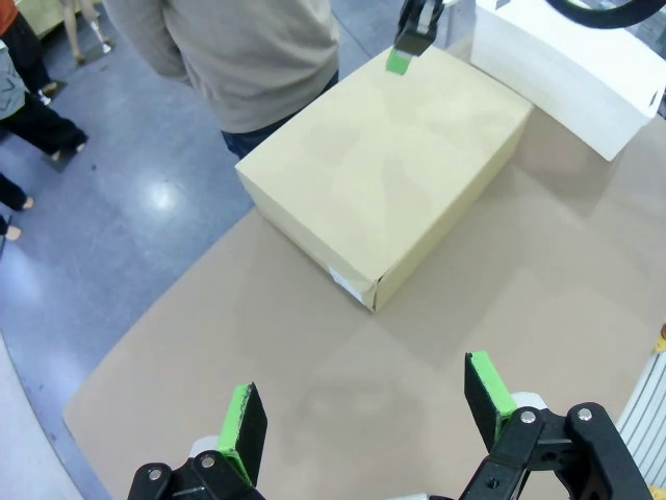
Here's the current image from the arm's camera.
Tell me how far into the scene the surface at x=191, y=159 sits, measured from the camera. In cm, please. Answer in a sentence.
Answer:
The surface at x=191, y=159 is at a depth of 162.1 cm.
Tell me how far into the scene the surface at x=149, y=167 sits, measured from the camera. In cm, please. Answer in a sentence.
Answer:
The surface at x=149, y=167 is at a depth of 162.4 cm.
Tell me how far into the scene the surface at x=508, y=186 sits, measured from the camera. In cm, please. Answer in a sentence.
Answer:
The surface at x=508, y=186 is at a depth of 52.7 cm.
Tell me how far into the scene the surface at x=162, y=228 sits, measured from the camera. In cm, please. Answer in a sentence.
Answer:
The surface at x=162, y=228 is at a depth of 149.5 cm.
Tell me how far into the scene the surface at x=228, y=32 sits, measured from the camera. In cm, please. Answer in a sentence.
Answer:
The surface at x=228, y=32 is at a depth of 47.7 cm.
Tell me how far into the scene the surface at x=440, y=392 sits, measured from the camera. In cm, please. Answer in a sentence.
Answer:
The surface at x=440, y=392 is at a depth of 43.1 cm.
